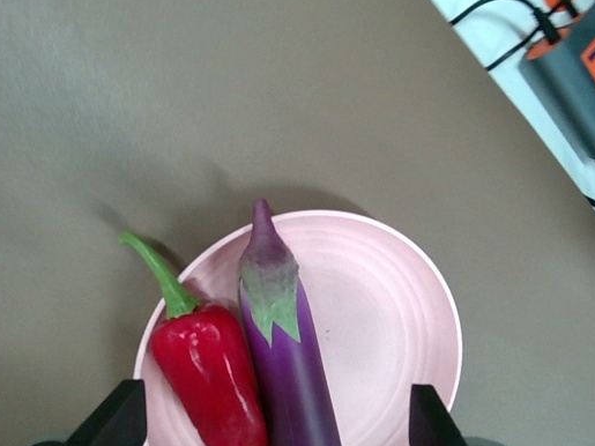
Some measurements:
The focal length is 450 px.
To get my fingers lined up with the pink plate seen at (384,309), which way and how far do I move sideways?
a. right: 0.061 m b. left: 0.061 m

a. right: 0.061 m

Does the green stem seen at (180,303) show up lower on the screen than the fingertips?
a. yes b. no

b. no

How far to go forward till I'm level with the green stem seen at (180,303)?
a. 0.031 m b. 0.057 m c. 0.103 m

b. 0.057 m

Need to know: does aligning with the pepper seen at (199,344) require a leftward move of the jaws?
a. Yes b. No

a. Yes

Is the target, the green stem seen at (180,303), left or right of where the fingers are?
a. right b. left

b. left

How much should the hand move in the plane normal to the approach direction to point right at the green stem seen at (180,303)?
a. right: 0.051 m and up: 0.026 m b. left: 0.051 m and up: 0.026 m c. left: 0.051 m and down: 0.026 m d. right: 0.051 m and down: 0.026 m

b. left: 0.051 m and up: 0.026 m

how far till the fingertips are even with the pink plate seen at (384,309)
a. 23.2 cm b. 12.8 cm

b. 12.8 cm

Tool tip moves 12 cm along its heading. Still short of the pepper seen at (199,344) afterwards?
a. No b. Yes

a. No

